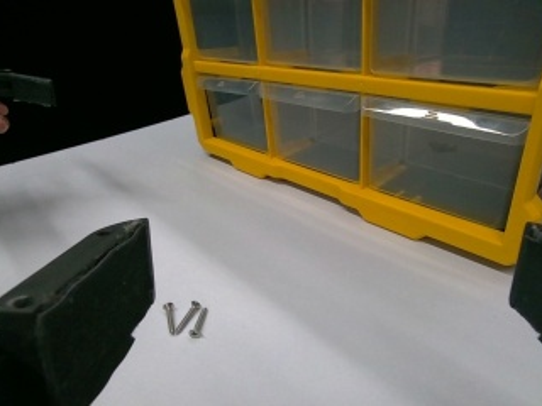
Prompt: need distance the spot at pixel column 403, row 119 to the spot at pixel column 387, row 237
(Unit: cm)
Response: 9.5

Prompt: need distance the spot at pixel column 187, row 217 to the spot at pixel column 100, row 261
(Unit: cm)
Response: 29.2

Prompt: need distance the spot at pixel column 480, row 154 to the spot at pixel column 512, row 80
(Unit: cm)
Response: 5.0

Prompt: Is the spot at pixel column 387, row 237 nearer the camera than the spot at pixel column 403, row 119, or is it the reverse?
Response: spot at pixel column 403, row 119

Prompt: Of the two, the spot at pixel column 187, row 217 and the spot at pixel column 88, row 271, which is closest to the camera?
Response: spot at pixel column 88, row 271

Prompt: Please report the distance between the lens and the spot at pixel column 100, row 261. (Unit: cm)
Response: 7.3

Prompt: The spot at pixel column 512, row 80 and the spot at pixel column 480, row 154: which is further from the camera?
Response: spot at pixel column 480, row 154

